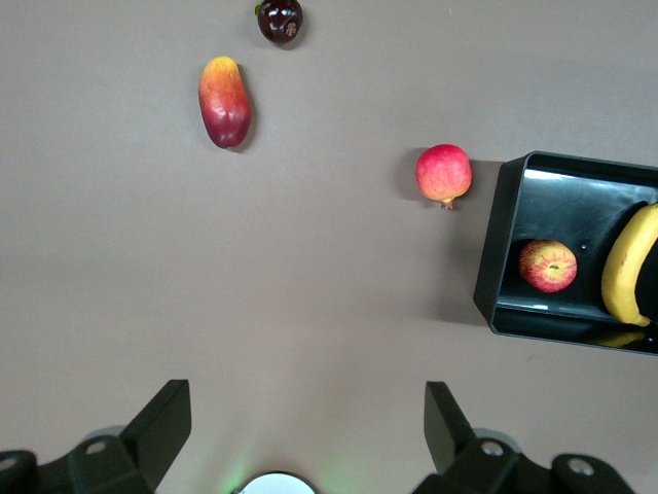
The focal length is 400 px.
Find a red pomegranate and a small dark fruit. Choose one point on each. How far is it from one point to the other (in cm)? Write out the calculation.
Red pomegranate: pixel (444, 174), depth ~ 52.2 cm
Small dark fruit: pixel (280, 20), depth ~ 51.5 cm
Offset across the image ~ 29.4 cm
Depth offset = 52.2 - 51.5 = 0.7 cm
Distance = sqrt(offset across the image**2 + depth offset**2) = sqrt(29.4**2 + 0.7**2) = 29.4 cm
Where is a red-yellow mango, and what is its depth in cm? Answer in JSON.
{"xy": [223, 101], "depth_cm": 53.0}
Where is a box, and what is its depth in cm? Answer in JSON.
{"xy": [499, 257], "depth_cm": 53.2}
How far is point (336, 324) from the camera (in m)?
0.643
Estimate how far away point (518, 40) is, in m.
0.554
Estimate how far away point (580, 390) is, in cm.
65.1
